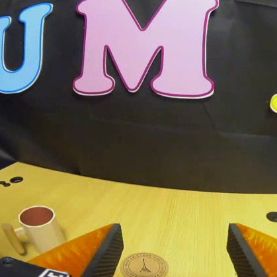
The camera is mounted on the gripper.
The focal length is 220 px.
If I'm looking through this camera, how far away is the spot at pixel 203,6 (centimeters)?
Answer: approx. 39.5 cm
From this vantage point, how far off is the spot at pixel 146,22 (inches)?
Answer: approx. 17.4 in
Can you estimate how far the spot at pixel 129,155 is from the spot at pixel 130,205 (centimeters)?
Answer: approx. 16.2 cm
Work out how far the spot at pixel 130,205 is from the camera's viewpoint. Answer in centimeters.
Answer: approx. 55.6 cm
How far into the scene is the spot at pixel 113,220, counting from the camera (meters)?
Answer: approx. 0.487 m
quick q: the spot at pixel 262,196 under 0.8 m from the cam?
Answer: yes
